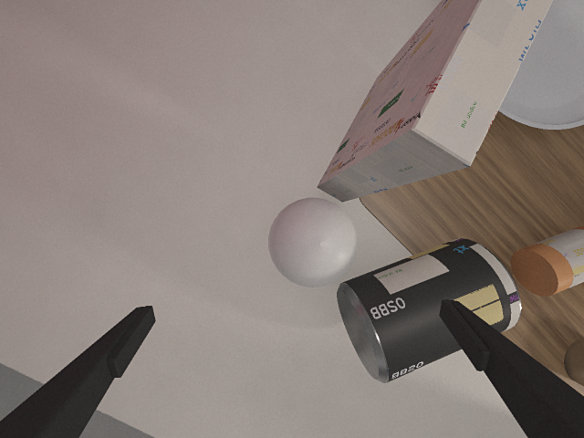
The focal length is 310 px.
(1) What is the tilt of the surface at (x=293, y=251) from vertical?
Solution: roughly 54 degrees
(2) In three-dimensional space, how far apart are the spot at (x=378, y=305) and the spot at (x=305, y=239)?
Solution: roughly 0.06 m
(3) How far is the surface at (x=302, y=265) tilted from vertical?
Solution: roughly 54 degrees
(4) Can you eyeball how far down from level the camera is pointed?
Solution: roughly 82 degrees
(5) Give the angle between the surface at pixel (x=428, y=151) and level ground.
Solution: roughly 90 degrees
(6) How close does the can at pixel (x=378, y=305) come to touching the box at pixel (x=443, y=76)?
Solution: roughly 0.06 m
